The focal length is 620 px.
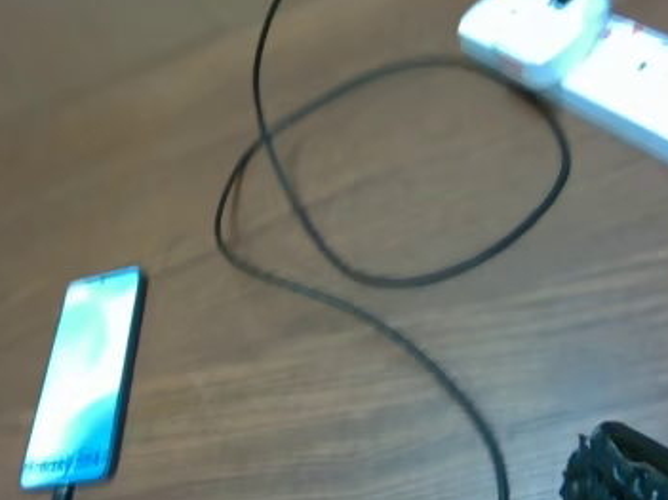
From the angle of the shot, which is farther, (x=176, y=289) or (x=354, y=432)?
(x=176, y=289)

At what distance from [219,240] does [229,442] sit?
0.509 ft

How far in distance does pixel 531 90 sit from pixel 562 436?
0.773 ft

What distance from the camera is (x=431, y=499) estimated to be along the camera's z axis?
1.046 ft

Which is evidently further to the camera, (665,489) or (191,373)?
(191,373)

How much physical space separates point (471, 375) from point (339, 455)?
8.4cm

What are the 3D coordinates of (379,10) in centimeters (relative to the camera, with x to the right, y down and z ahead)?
(4.0, -21.4, 54.6)

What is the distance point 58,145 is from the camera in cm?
62.6

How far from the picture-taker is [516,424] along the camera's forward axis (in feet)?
1.063

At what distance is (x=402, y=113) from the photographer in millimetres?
468

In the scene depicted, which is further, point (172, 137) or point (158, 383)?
point (172, 137)

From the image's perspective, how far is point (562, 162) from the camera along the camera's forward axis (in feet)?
1.294

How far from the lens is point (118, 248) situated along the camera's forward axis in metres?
0.503

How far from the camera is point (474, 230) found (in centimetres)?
39.2

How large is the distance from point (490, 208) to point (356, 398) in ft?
0.475

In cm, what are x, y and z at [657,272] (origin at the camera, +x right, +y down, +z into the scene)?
(17.0, 1.2, 33.9)

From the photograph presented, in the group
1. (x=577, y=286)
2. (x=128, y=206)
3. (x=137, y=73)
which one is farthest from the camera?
(x=137, y=73)

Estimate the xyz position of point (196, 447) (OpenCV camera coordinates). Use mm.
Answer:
(-85, 122, 380)

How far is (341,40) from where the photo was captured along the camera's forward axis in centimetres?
54.2

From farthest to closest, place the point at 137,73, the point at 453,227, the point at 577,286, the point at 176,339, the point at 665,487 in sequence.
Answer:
1. the point at 137,73
2. the point at 176,339
3. the point at 453,227
4. the point at 577,286
5. the point at 665,487

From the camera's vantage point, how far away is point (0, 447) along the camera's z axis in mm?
434

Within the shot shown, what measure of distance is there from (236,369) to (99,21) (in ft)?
1.319

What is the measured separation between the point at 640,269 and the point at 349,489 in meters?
0.196
